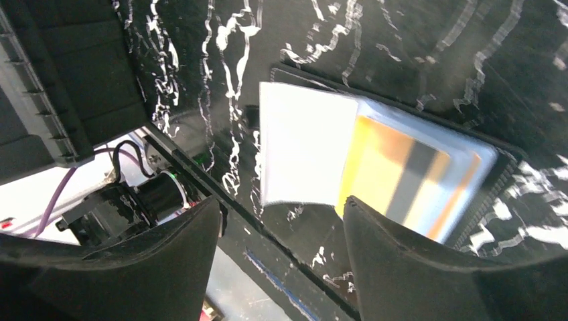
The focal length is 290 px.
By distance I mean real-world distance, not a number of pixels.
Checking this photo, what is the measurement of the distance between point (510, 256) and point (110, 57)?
426mm

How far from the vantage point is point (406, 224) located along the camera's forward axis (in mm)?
181

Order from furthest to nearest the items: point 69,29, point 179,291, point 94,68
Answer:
point 94,68 → point 69,29 → point 179,291

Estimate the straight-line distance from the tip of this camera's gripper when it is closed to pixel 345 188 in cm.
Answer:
7.0

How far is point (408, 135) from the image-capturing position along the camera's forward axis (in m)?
0.154

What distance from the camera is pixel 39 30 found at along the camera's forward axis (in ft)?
0.937

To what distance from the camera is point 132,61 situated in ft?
1.212

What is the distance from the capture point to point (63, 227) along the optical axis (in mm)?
334

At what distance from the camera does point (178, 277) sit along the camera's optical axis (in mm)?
91

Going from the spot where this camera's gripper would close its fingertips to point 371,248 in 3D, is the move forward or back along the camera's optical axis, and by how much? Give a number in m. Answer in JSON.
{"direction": "back", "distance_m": 0.047}

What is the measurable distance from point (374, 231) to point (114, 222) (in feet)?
1.143

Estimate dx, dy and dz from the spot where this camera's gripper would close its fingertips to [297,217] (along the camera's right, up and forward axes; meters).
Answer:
(0.015, -0.034, 0.136)

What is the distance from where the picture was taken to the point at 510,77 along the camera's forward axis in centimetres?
12.5

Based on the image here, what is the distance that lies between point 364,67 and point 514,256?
135mm

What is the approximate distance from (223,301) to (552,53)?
64.8 cm

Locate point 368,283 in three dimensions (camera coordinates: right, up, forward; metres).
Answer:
(0.030, -0.043, 0.105)

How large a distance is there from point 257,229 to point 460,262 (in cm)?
31.4

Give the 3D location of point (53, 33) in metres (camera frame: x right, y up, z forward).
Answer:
(-0.238, 0.134, 0.296)

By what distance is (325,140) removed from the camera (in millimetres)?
189

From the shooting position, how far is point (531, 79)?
0.121 meters

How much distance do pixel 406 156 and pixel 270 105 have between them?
0.295ft

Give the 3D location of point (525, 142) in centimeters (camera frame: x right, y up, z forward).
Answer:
(11.1, 1.0, 13.2)

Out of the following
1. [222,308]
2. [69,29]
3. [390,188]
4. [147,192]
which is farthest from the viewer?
[222,308]

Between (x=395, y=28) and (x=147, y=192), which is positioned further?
(x=147, y=192)

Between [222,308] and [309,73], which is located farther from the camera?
[222,308]

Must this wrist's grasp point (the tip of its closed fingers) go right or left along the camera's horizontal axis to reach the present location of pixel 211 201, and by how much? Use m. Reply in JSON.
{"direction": "left", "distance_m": 0.031}
